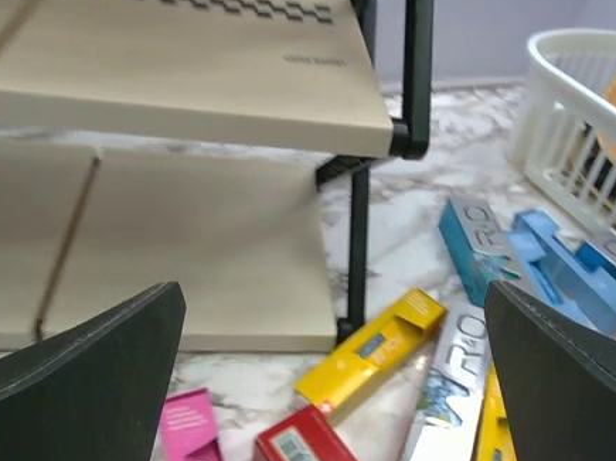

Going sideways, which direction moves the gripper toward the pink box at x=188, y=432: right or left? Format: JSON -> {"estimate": "left"}
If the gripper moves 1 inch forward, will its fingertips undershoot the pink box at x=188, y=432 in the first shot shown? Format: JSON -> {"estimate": true}
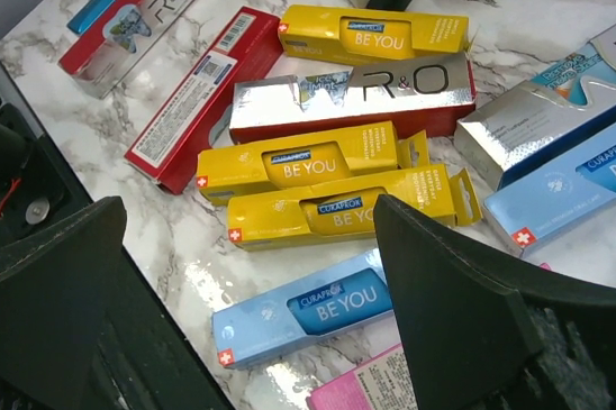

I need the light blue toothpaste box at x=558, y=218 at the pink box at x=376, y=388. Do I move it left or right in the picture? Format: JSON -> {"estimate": "left"}
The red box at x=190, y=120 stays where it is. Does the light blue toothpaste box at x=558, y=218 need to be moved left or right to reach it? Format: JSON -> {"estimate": "left"}
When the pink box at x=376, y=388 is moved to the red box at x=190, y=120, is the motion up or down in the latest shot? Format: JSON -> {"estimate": "up"}
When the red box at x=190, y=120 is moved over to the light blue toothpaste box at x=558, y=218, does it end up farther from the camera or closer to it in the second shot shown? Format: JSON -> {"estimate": "closer"}
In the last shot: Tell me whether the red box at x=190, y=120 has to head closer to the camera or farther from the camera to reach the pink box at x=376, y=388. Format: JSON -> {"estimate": "closer"}
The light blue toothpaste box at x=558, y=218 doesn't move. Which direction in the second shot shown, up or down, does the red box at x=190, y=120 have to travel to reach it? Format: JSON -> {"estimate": "down"}
